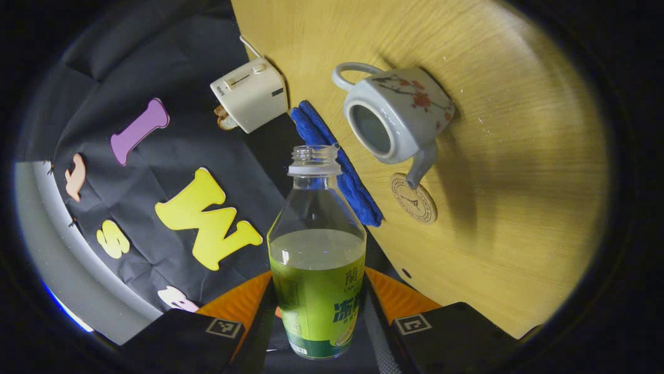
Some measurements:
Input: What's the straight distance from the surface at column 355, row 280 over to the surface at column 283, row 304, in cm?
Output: 4.9 cm
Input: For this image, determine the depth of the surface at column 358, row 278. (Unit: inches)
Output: 4.1 in
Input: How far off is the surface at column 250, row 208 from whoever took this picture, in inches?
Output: 22.8 in
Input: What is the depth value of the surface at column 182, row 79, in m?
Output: 0.462 m
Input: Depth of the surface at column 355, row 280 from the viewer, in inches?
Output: 4.1 in
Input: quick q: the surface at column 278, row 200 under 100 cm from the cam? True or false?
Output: True
